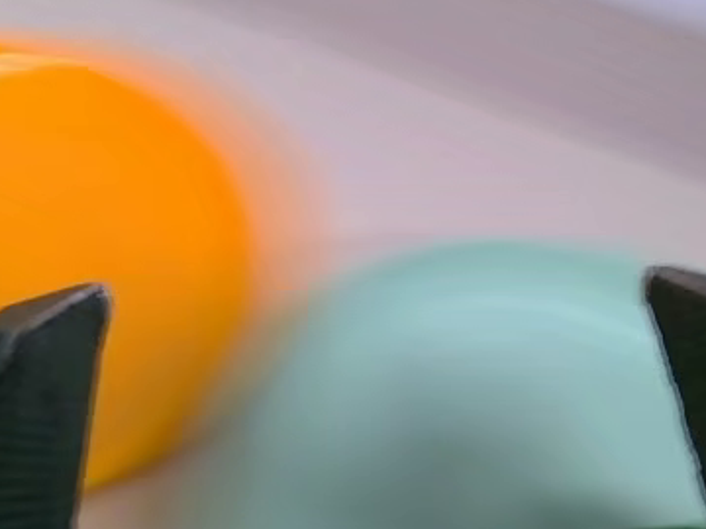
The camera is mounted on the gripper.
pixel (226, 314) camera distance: 21cm
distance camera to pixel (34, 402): 7cm
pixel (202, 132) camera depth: 29cm
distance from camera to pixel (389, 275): 24cm
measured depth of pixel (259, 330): 21cm
